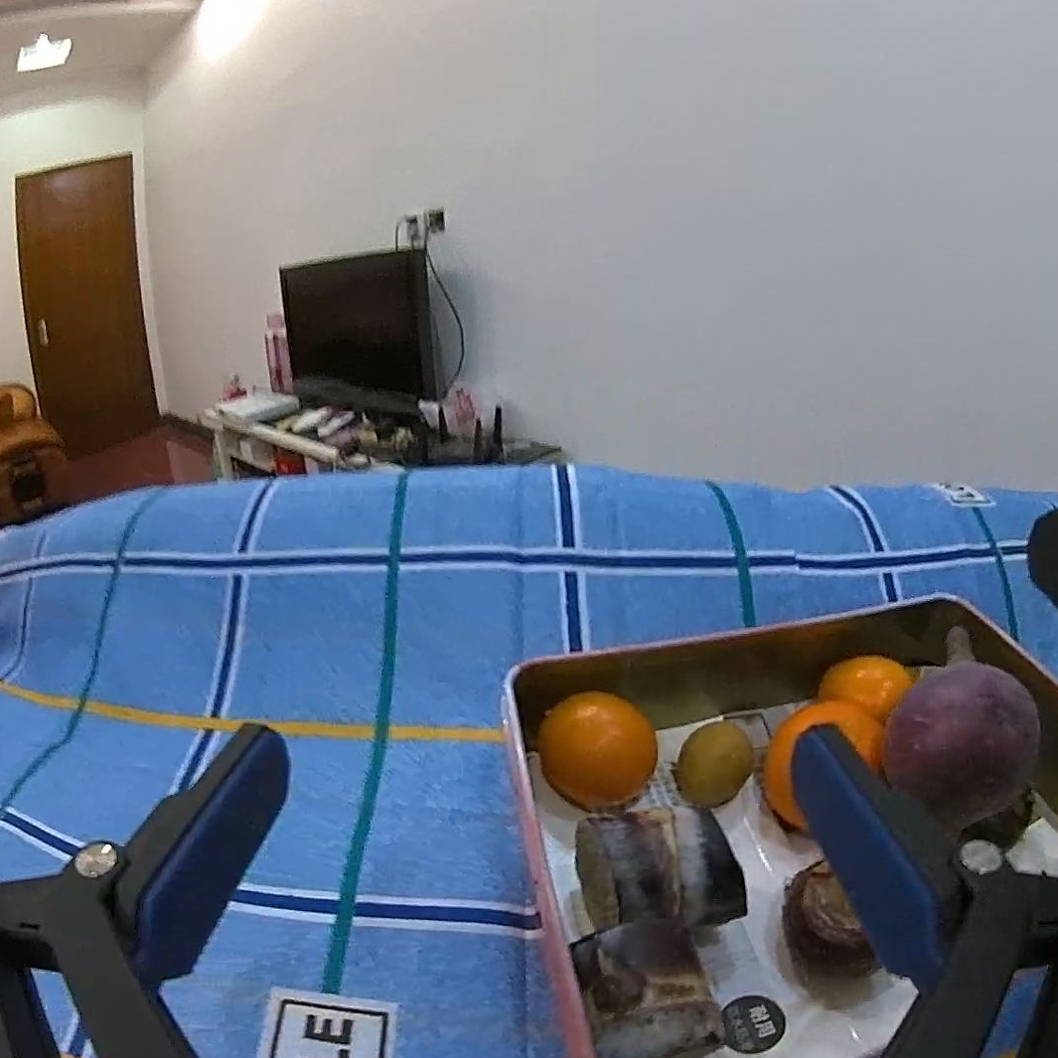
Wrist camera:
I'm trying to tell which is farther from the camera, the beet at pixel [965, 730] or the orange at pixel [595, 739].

orange

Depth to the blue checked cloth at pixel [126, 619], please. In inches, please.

10.0

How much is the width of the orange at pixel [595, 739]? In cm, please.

4.0

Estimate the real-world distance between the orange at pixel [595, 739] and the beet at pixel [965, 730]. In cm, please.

11.3

